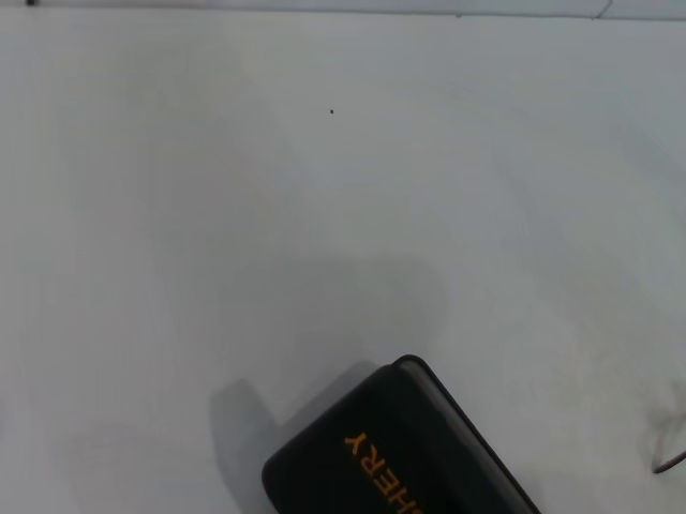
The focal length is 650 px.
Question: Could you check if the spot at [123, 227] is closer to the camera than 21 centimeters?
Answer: No.

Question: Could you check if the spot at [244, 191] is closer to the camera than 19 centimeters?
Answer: No.

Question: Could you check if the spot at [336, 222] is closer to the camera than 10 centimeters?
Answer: No.

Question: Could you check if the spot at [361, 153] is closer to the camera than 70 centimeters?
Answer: Yes.

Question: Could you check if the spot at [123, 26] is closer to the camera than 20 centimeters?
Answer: No.

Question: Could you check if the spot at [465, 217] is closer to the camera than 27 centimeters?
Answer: No.

